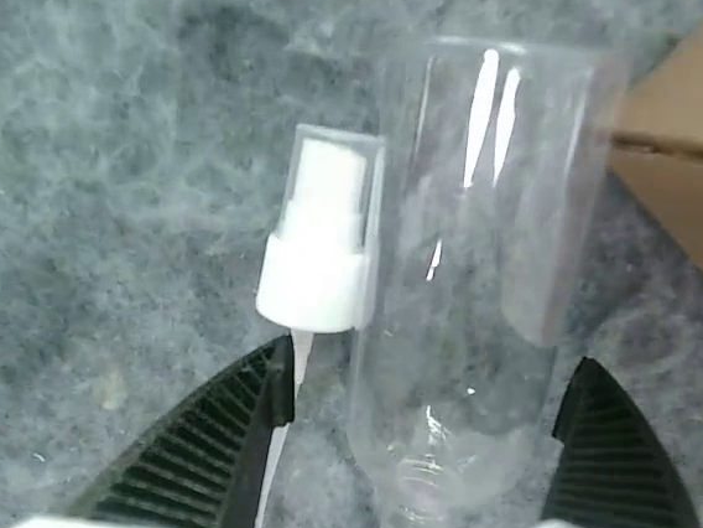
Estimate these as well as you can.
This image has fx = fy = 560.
the surface at column 3, row 269 depth (centimeters):
14.1
the surface at column 612, row 527 vs the surface at column 479, row 9 nearer:
surface at column 612, row 527
the surface at column 639, row 14 z distance from camera (centimeters):
14.2
direct distance the surface at column 639, row 14–the surface at column 612, row 527 (centimeters):
12.3
